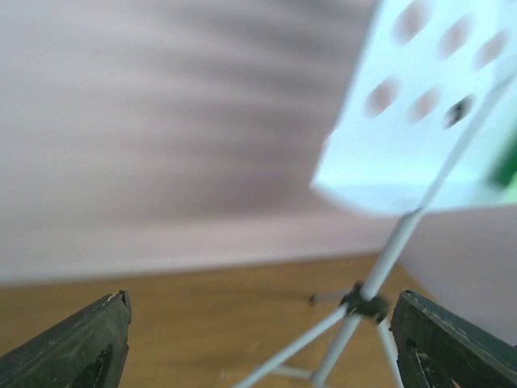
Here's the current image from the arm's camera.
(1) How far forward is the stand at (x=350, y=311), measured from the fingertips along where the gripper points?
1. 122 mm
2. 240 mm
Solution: 2
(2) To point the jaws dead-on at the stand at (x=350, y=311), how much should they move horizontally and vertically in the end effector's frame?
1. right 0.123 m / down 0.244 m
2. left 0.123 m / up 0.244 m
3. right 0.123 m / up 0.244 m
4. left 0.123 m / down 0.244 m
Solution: 1
